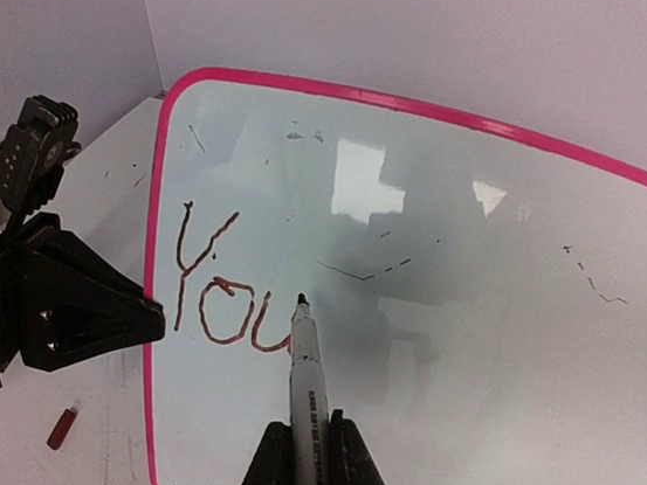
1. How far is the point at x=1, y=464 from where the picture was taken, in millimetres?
262 mm.
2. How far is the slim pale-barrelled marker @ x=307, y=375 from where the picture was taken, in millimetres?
109 mm.
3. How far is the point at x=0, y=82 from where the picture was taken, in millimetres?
394 mm.
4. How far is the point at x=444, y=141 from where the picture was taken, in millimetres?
151 mm.
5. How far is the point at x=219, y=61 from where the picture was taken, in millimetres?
617 mm.
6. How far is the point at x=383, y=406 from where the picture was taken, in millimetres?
183 mm.
